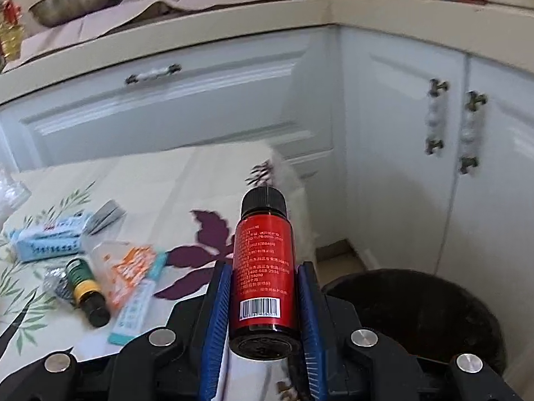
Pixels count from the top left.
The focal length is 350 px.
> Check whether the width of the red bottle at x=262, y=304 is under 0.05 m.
yes
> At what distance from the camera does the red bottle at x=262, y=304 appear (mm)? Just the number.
102
